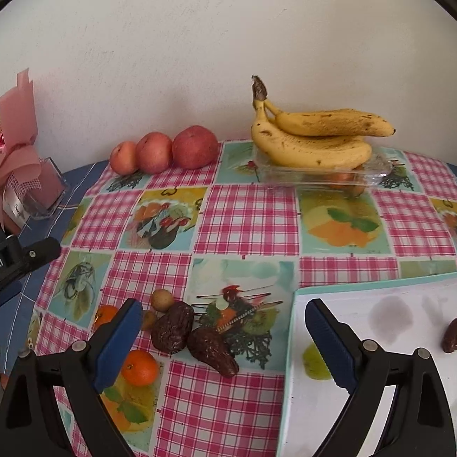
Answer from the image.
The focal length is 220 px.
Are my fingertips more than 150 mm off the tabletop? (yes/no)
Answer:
no
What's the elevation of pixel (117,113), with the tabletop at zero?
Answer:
103 mm
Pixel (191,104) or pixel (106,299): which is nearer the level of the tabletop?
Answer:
pixel (106,299)
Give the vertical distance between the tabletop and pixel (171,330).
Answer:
26 mm
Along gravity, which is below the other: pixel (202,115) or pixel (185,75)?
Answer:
pixel (202,115)
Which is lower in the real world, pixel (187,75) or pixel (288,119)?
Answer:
pixel (288,119)
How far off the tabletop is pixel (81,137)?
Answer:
81 mm
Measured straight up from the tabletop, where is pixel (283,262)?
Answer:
0 mm
